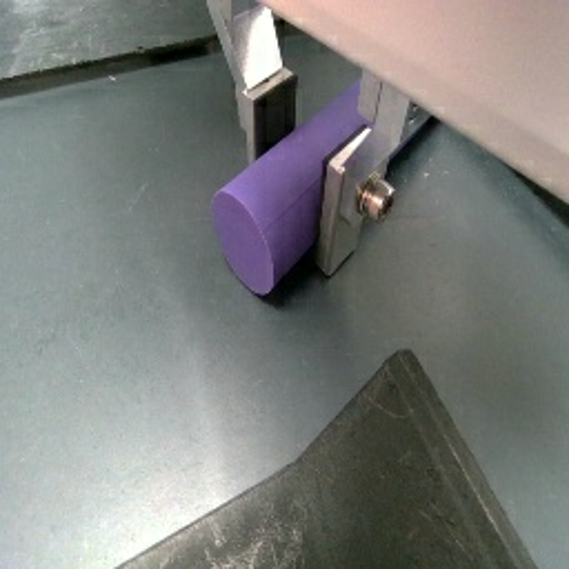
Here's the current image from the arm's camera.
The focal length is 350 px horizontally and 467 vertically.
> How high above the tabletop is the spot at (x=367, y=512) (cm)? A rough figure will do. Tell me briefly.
Its height is 2 centimeters.
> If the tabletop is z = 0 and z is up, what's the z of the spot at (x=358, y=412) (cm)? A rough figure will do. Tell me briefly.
Its height is 3 centimeters.
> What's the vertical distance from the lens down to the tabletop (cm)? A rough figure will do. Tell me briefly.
It's 11 centimeters up.
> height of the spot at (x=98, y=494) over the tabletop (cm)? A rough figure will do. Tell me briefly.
It's 0 centimeters up.
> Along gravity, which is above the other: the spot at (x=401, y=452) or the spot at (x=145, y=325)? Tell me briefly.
It's the spot at (x=401, y=452).
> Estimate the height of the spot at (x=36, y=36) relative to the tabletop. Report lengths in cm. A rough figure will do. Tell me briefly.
It's 2 centimeters up.
